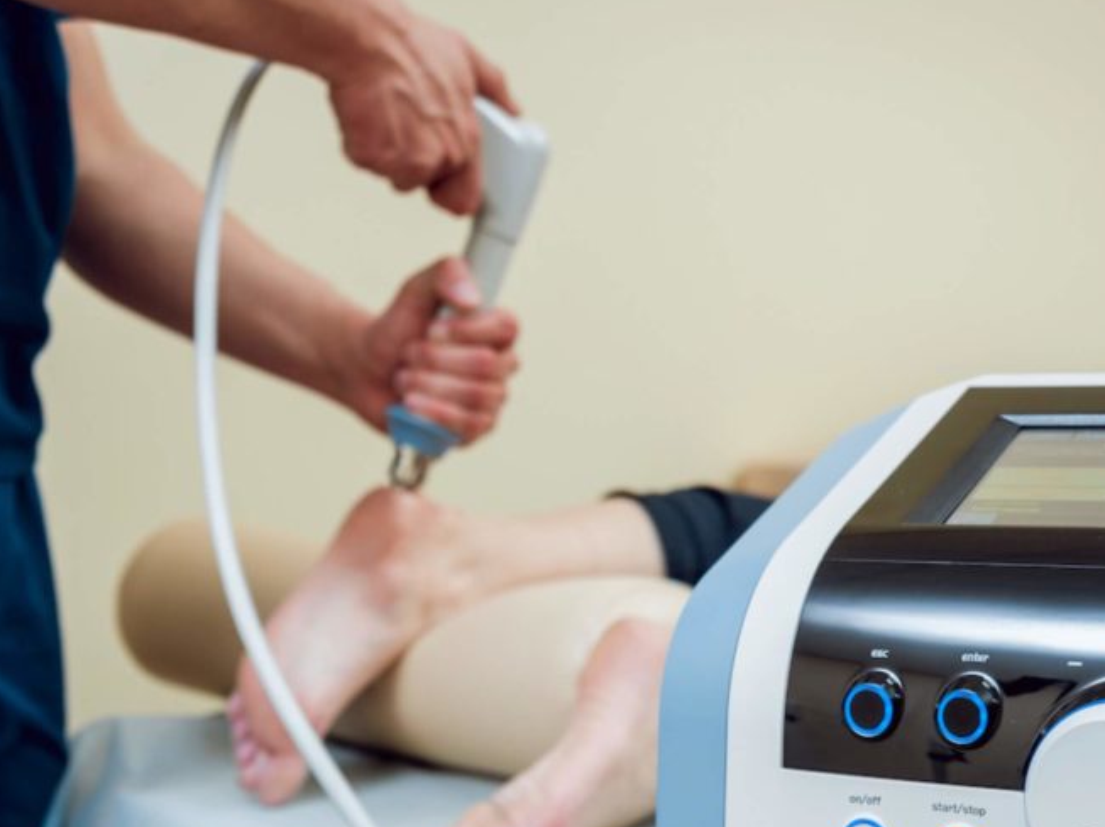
Operator: Which lies at the greater depth: the blue trim panel located at (x=708, y=697) or the white handpiece located at (x=483, y=257)?
Robot: The white handpiece.
Operator: how long is the thing, the white handpiece located at (x=483, y=257)
No need to be exact. Write numbers in words.
Robot: Ten inches.
Operator: What distance is the machine control panel located at (x=1095, y=606) from the camera at? No need to be exact. Write numbers in words.
Robot: Thirty-three inches.
